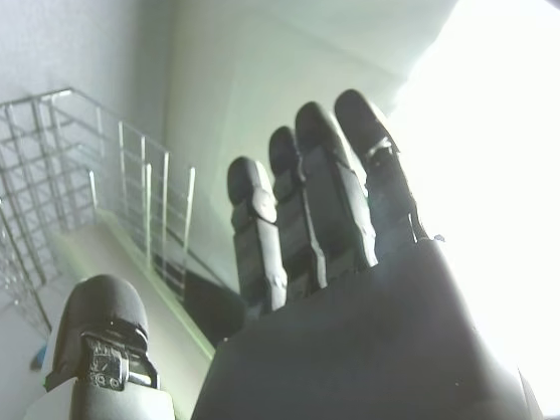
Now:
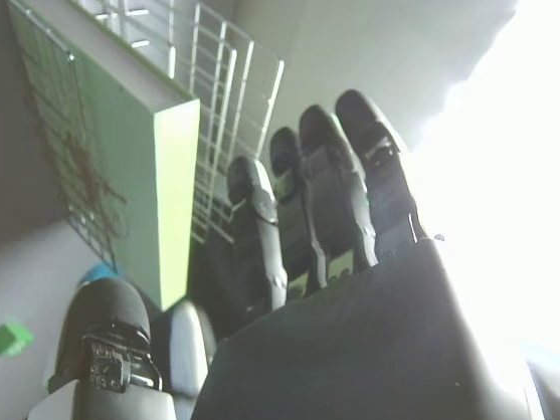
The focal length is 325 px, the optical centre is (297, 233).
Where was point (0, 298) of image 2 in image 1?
out of view
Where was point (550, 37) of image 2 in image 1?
[428, 121]
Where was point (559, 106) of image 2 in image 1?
[446, 173]
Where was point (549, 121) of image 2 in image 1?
[441, 185]
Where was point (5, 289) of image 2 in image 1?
out of view
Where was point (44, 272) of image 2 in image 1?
out of view
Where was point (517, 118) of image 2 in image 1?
[415, 184]
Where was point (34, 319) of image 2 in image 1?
out of view
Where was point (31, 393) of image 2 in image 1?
out of view
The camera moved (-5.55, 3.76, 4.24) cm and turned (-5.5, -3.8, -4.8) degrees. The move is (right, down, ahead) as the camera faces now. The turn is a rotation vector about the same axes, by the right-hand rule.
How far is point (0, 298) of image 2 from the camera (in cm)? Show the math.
Same point in image 1: out of view, so can't triangulate
Depth: about 36.1 cm
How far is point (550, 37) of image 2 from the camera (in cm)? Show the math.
Same point in image 1: (428, 121)
Lens distortion: too large to triangulate
Depth: about 29.5 cm
